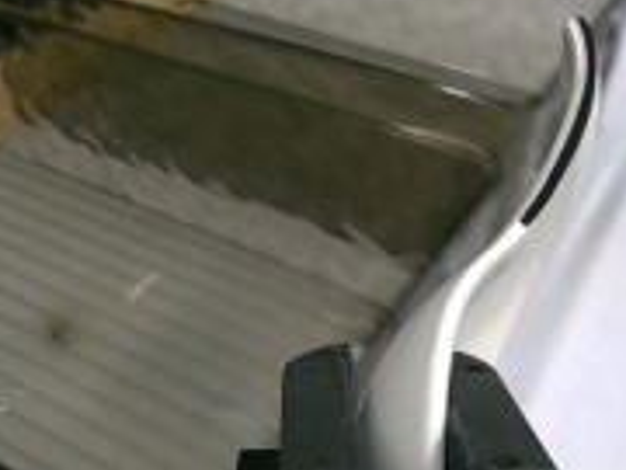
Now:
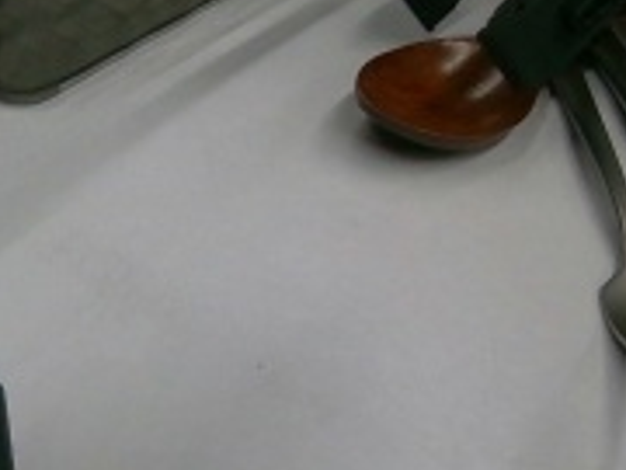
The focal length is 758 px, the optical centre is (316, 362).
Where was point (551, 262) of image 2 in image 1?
out of view
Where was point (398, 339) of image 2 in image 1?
out of view
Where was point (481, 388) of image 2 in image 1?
out of view
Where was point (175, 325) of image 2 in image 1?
out of view
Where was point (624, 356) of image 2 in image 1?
out of view
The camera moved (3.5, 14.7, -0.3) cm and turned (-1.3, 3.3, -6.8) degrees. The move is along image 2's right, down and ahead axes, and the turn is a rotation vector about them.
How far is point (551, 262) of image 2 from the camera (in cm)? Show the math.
Match in image 1: out of view, so can't triangulate
Estimated depth ≈ 18.9 cm
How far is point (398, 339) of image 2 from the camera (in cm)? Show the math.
Match in image 1: out of view, so can't triangulate
Estimated depth ≈ 16.7 cm
